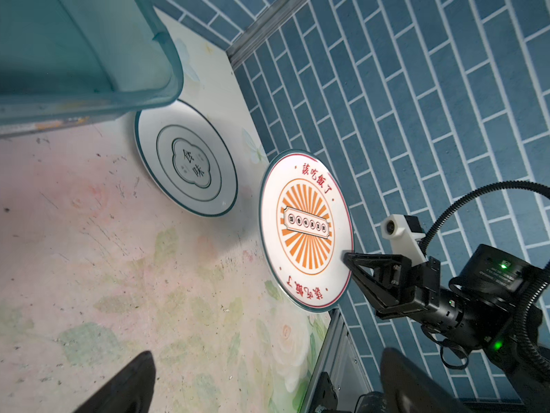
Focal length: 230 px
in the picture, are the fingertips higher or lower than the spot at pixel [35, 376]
Higher
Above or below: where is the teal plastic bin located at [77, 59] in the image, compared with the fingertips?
Above
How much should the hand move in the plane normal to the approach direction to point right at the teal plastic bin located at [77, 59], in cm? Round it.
Left 21 cm, up 12 cm
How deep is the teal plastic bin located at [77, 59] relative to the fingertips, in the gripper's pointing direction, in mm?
About 247 mm
